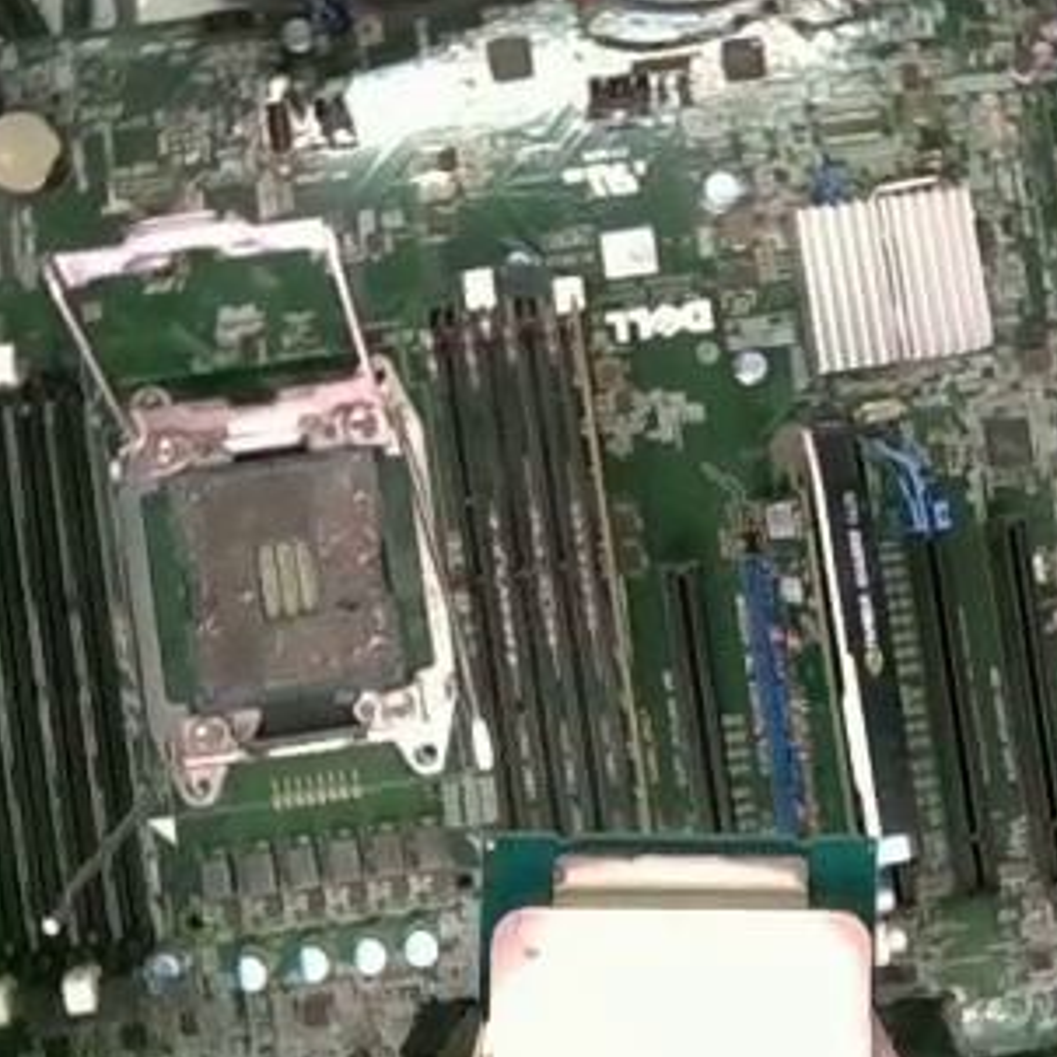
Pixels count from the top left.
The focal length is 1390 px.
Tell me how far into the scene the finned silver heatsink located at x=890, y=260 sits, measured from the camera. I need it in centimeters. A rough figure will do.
34 cm.

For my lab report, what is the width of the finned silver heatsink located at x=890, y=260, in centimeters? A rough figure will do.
4 cm.

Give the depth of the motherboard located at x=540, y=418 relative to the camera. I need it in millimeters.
341 mm.

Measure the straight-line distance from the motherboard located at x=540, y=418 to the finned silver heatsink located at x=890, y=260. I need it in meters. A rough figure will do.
0.09 m.

